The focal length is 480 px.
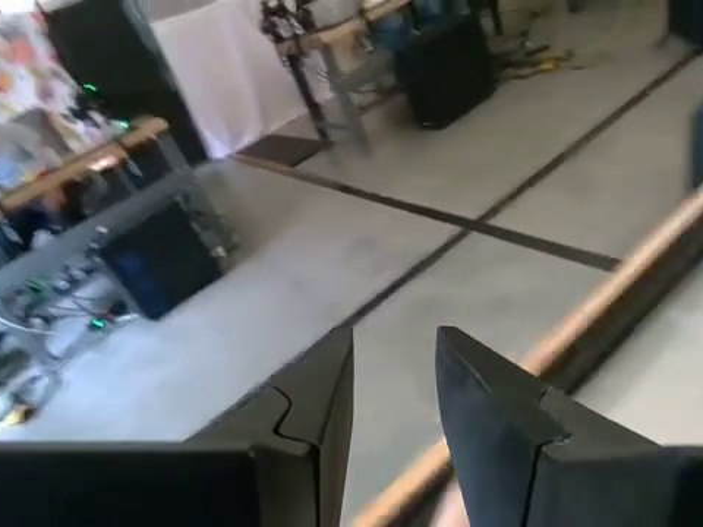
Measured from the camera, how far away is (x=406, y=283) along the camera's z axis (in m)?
2.021

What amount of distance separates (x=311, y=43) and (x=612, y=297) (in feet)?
11.010

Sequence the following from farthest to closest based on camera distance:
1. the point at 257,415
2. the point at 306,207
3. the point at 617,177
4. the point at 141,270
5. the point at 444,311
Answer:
the point at 306,207, the point at 141,270, the point at 617,177, the point at 444,311, the point at 257,415

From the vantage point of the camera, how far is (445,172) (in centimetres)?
276.7

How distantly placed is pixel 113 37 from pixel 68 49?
356 millimetres

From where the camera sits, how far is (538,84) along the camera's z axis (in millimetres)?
3336

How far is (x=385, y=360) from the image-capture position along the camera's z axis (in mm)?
1697

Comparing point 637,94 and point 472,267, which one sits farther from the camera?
point 637,94

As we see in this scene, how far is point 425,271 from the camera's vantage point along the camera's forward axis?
2.039m

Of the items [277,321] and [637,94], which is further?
[637,94]

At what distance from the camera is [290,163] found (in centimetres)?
394.7

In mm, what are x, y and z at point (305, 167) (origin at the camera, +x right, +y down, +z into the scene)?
(-368, -765, 3805)

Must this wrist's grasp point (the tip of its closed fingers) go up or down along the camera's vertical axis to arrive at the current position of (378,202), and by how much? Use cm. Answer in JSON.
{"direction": "up", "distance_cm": 37.3}

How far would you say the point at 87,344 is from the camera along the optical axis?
2.719m

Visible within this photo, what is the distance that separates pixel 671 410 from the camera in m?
0.258

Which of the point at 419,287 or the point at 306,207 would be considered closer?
the point at 419,287

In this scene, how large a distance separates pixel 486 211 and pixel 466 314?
69.6 cm

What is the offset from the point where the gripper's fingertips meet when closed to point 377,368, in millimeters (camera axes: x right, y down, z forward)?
(80, 352, 1578)

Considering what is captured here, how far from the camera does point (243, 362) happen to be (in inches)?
78.81

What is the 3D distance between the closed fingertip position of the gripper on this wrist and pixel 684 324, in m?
0.277

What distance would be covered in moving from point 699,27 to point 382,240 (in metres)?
2.399

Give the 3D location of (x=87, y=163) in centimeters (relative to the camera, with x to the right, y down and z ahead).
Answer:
(-137.6, -52.2, 247.5)

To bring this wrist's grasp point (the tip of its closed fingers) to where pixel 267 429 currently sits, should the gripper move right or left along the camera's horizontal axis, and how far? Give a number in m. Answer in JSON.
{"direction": "left", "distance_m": 0.022}

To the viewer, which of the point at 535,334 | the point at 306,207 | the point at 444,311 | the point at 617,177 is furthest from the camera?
the point at 306,207

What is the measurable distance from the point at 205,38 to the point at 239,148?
95.9cm

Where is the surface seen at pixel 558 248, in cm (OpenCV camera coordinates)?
(80.7, -6.0, 183.6)

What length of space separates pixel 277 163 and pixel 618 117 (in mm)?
2582
